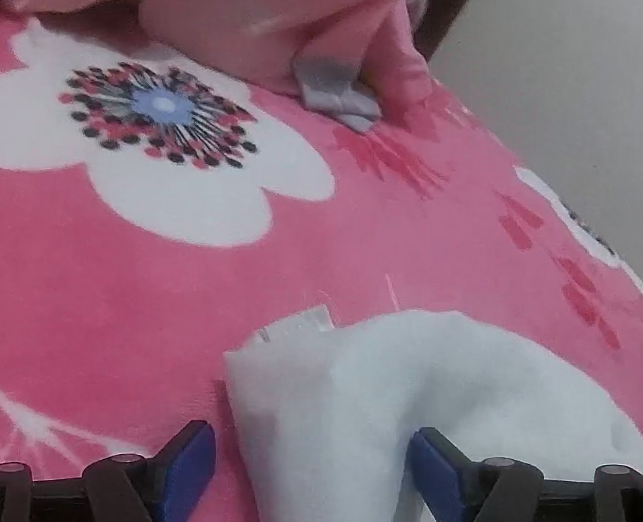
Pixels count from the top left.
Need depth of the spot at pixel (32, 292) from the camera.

Along the camera's viewing axis, the spot at pixel (32, 292) is 16.3cm out.

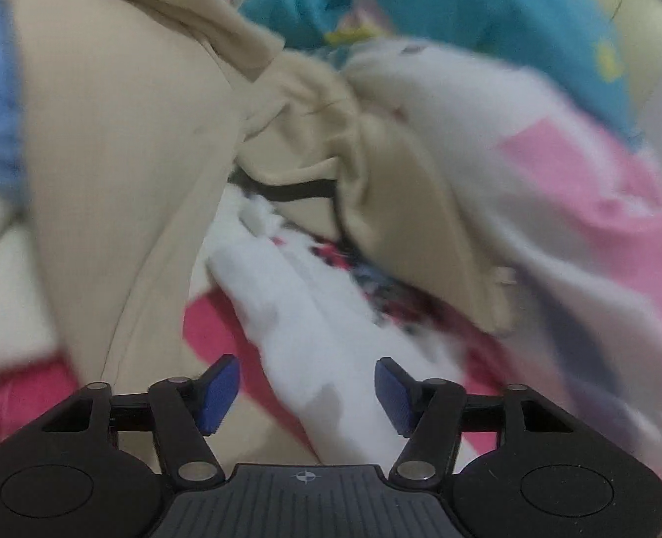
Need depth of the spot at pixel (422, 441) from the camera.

Along the camera's viewing axis, the spot at pixel (422, 441) is 7.1cm out.

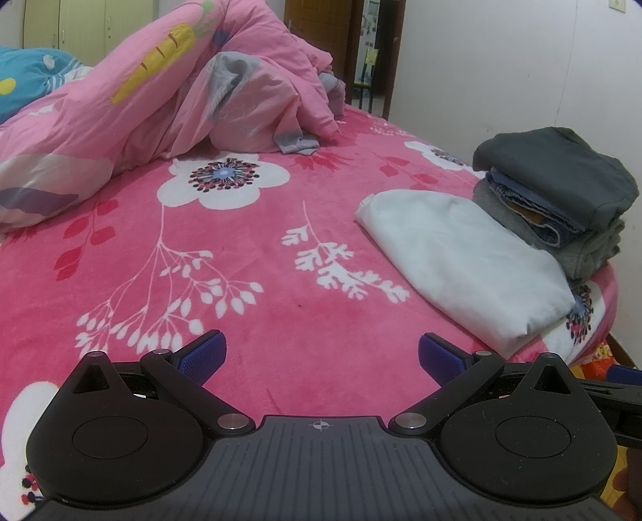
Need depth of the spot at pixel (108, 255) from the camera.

Along the camera's viewing axis, the spot at pixel (108, 255) is 32.1cm out.

